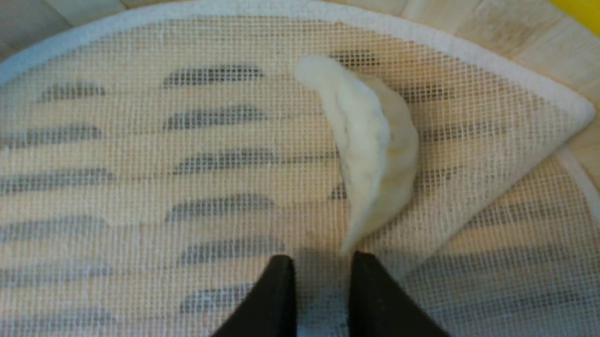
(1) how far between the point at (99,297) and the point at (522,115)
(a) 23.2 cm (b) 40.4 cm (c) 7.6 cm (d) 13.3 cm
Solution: d
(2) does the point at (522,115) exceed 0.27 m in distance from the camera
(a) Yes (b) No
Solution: b
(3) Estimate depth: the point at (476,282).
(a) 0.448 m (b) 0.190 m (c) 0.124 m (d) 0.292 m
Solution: c
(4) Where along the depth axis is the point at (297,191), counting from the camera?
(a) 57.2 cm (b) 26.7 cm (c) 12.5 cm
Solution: c
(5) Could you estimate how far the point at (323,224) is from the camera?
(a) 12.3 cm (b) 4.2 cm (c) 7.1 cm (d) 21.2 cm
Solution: a
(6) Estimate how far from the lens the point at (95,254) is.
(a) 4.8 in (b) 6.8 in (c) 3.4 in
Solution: a
